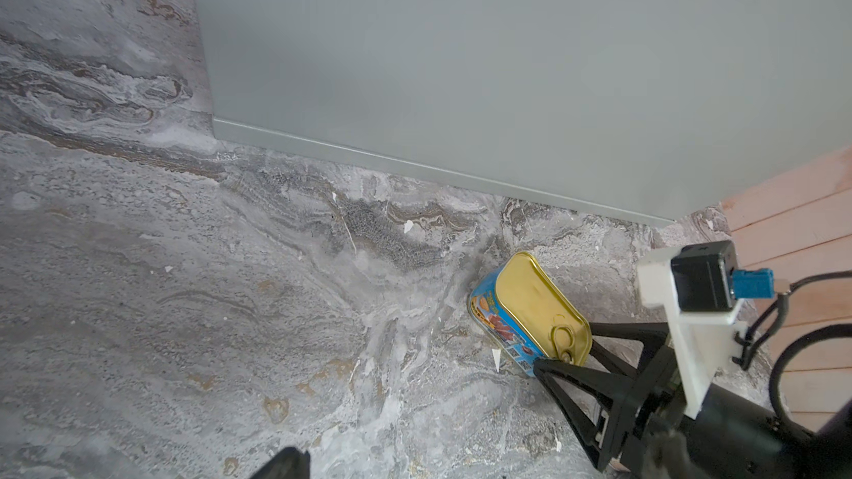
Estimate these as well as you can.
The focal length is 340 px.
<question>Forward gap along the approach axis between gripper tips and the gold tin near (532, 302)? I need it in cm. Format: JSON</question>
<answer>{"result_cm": 17.2}</answer>
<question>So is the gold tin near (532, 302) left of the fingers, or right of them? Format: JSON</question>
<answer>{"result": "right"}</answer>
